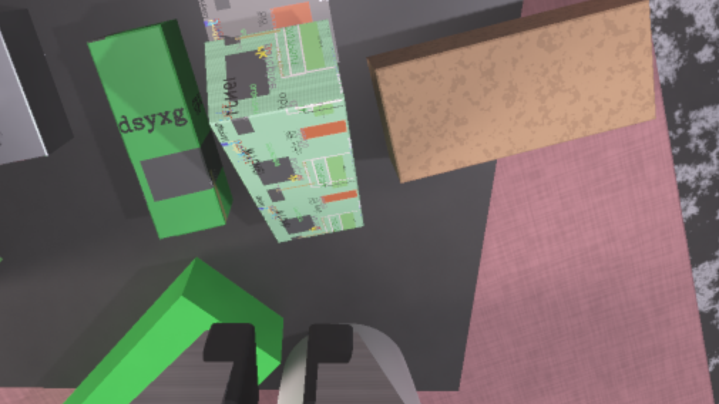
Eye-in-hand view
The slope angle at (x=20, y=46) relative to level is 90 degrees.
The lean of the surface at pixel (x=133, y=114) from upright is 90 degrees.
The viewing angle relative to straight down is 24 degrees.
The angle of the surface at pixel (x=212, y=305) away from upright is 0 degrees.
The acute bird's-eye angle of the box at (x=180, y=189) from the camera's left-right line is 78 degrees.
